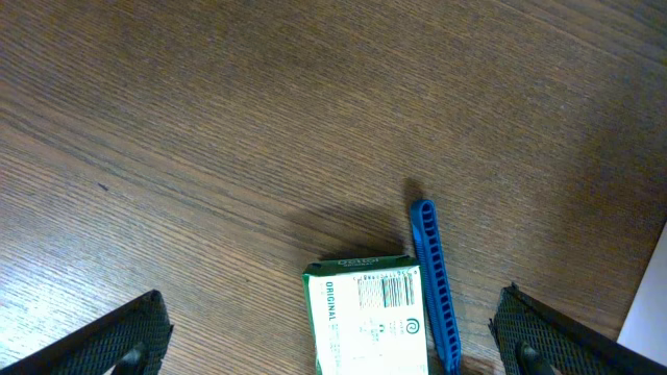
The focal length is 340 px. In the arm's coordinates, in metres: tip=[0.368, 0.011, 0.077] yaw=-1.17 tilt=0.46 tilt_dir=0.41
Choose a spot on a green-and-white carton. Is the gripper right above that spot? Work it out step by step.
Green-and-white carton: pixel (365, 301)
Going straight down, the gripper lands at: (332, 254)
Offset right in the image ≈ 0.015 m
Offset up in the image ≈ -0.017 m
Image right, in the arm's axes = (cos(yaw), sin(yaw)) = (cos(-1.17), sin(-1.17)) = (0.390, -0.921)
Image up, in the arm's axes = (-sin(yaw), cos(yaw)) = (0.921, 0.390)
Move = offset right × image right + offset up × image up = 0.015 × (0.390, -0.921) + (-0.017) × (0.921, 0.390) = (-0.010, -0.020) m
Goal = tip + move = (0.368, 0.011) + (-0.010, -0.020) = (0.358, -0.009) m
Length of the move = √((-0.010)² + (-0.020)²) = 0.022 m
Lined up (within 0.02 m)? 0.022 ≥ 0.02, so no
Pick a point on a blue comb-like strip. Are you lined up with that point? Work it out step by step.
Blue comb-like strip: pixel (422, 208)
Going straight down, the gripper lands at: (332, 254)
Offset right in the image ≈ 0.045 m
Offset up in the image ≈ 0.024 m
Image right, in the arm's axes = (cos(yaw), sin(yaw)) = (cos(-1.17), sin(-1.17)) = (0.390, -0.921)
Image up, in the arm's axes = (-sin(yaw), cos(yaw)) = (0.921, 0.390)
Move = offset right × image right + offset up × image up = 0.045 × (0.390, -0.921) + 0.024 × (0.921, 0.390) = (0.040, -0.032) m
Goal = tip + move = (0.368, 0.011) + (0.040, -0.032) = (0.408, -0.021) m
Length of the move = √(0.040² + (-0.032)²) = 0.051 m
Lined up (within 0.02 m)? 0.051 ≥ 0.02, so no
